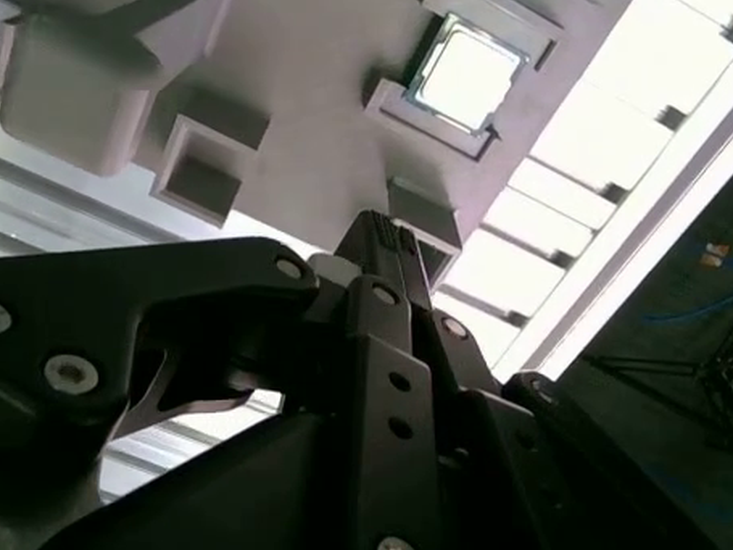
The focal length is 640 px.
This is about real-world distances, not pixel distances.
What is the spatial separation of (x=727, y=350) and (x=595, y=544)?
139.8cm

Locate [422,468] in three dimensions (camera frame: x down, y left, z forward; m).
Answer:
(0.024, -0.007, 0.079)

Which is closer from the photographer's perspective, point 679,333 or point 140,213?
point 140,213

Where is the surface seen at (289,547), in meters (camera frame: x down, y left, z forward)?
(0.029, 0.008, 0.067)

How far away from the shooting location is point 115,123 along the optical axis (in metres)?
0.14

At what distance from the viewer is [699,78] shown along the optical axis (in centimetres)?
27.8

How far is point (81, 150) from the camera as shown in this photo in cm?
14.1

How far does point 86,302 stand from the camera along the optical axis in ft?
0.27

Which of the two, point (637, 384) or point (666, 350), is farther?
point (666, 350)

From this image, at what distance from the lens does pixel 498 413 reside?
0.325 ft

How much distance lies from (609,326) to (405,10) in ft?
4.06

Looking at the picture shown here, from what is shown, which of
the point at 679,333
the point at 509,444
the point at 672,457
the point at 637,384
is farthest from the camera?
the point at 672,457

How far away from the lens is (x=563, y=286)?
0.33 metres

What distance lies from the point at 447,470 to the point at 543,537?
20 millimetres

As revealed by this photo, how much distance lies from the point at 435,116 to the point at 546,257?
0.10 meters

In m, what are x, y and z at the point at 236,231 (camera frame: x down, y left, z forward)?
(-0.021, 0.064, 0.312)

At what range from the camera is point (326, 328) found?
0.372ft

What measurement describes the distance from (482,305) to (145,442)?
0.22 meters

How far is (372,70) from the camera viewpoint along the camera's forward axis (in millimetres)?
269

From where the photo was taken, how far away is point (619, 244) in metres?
0.32

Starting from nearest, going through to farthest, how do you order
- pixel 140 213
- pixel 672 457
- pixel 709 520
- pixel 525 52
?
pixel 525 52
pixel 140 213
pixel 672 457
pixel 709 520

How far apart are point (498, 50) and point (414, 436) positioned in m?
0.21

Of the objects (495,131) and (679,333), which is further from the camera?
(679,333)
